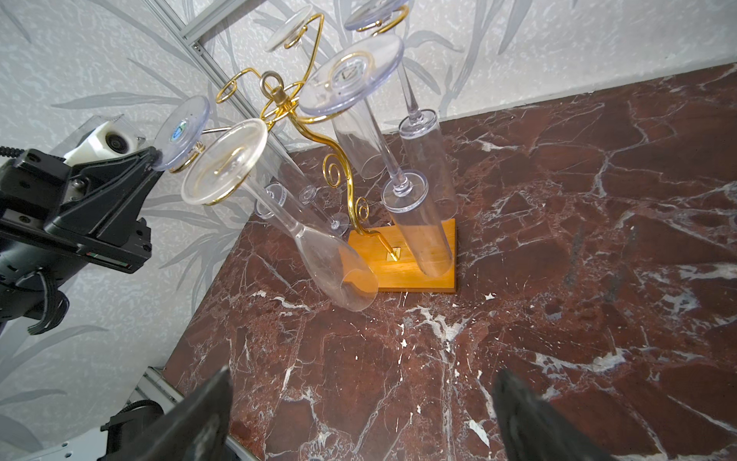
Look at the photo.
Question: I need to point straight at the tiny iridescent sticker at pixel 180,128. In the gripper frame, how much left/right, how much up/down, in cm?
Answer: 15.1 centimeters left / 6.2 centimeters up

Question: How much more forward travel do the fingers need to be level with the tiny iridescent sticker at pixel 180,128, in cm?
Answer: 17.7 centimeters

